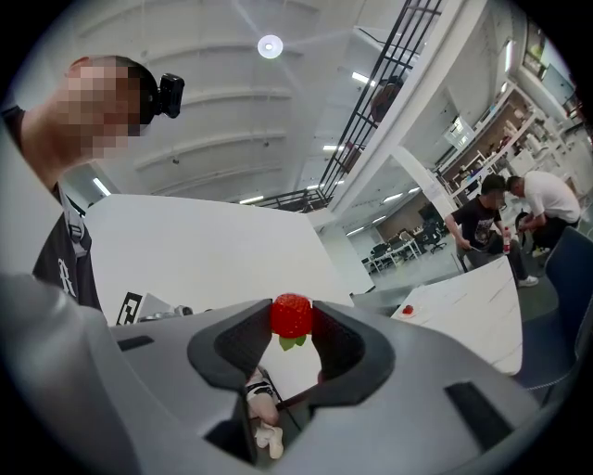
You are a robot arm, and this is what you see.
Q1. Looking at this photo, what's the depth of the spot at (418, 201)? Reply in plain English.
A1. The spot at (418, 201) sits 530.7 centimetres from the camera.

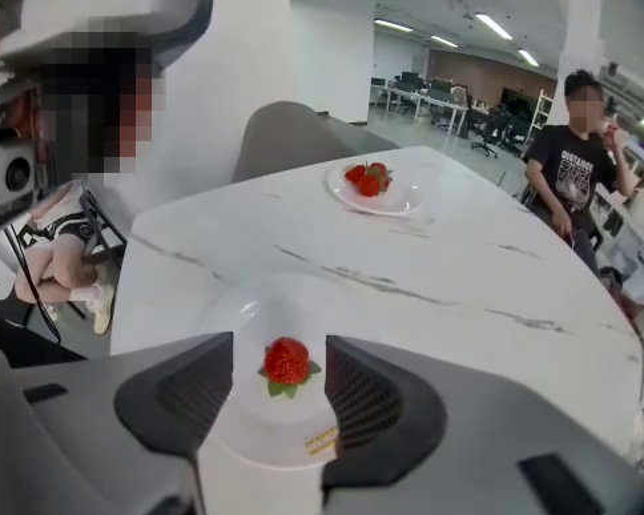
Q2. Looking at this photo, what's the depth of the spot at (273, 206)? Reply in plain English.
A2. The spot at (273, 206) sits 27.9 centimetres from the camera.

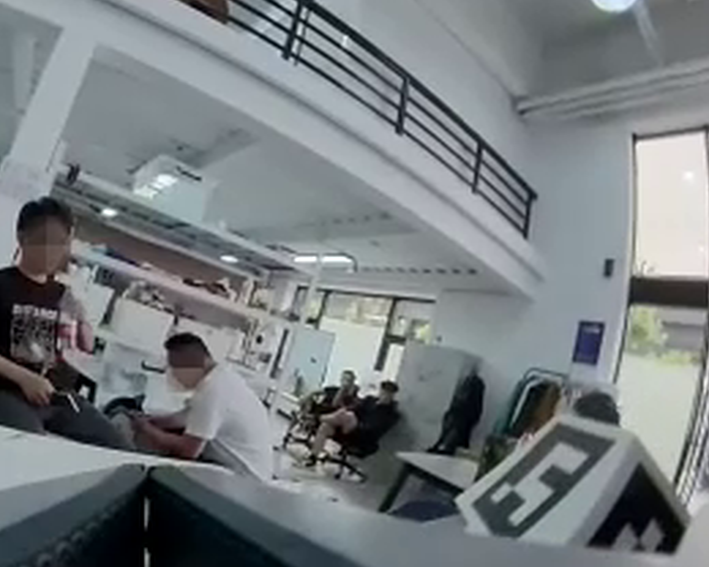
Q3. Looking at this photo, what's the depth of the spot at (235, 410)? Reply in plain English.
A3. The spot at (235, 410) sits 178.3 centimetres from the camera.

